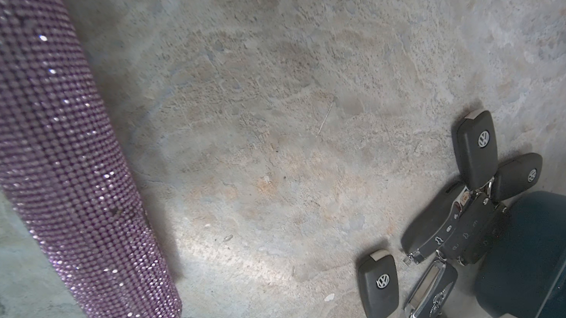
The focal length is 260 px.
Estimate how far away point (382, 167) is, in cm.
19.4
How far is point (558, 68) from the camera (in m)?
0.242
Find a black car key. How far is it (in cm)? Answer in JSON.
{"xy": [474, 137], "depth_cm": 20.2}
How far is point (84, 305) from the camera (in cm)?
11.1
